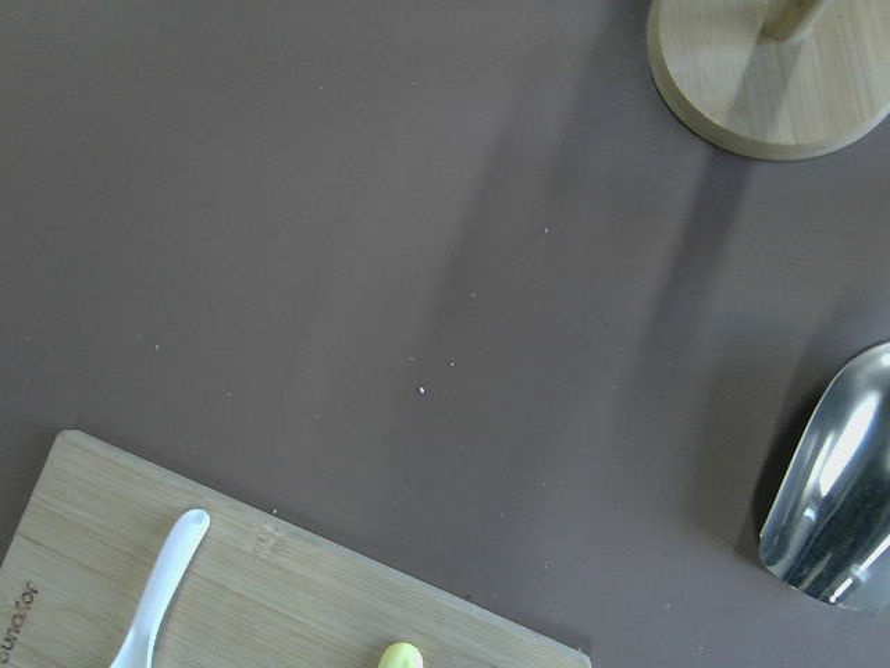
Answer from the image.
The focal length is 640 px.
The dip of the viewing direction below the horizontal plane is 81 degrees.
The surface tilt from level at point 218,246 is 0 degrees.
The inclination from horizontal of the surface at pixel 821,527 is 11 degrees.
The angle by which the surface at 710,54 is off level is 1 degree.
